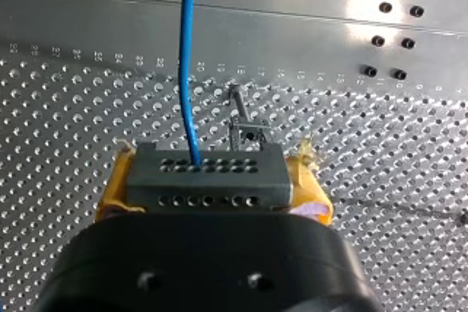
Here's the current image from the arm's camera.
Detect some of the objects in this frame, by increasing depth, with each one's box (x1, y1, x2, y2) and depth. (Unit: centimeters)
black screw: [410, 6, 424, 17], 40.9 cm
black screw: [401, 38, 416, 50], 42.0 cm
black screw: [362, 66, 378, 77], 43.1 cm
black metal rod: [230, 85, 251, 121], 43.5 cm

